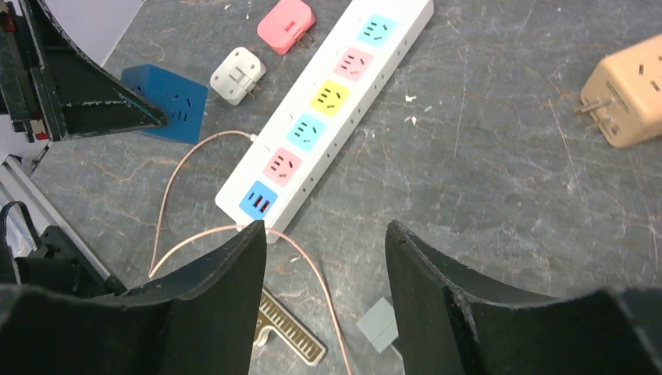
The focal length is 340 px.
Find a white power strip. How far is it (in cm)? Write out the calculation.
Position in the image: (336, 87)
Endpoints: (294, 83), (355, 126)
Size in the image = √((355 - 294)² + (126 - 83)²) = 75 px
Real size ≈ 8.1 cm
Distance = focal length × real size / size in the image = 340 × 8.1 / 75 = 36.7 cm
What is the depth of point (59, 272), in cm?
40.6
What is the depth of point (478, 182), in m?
0.297
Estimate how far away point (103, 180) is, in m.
0.477
